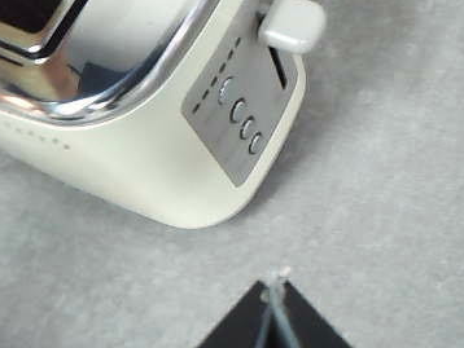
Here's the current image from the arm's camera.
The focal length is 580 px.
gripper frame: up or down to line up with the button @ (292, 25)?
up

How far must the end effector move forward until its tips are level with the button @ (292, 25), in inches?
7.2

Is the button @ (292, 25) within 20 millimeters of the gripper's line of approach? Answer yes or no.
No.

